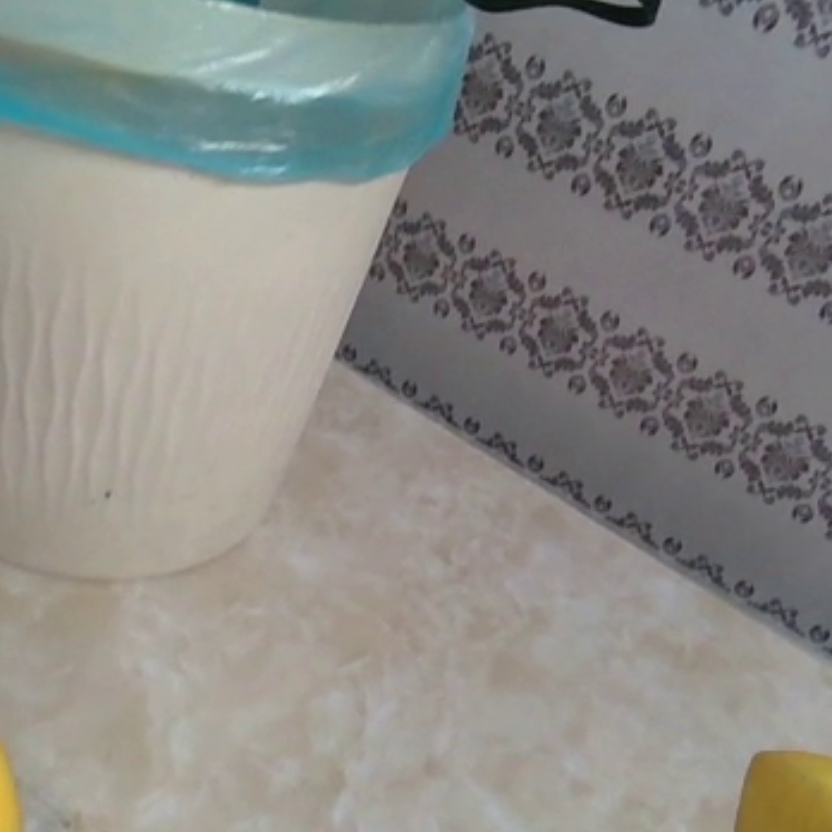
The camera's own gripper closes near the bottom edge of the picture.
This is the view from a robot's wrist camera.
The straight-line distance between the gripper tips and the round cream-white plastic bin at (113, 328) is thirty-one centimetres.
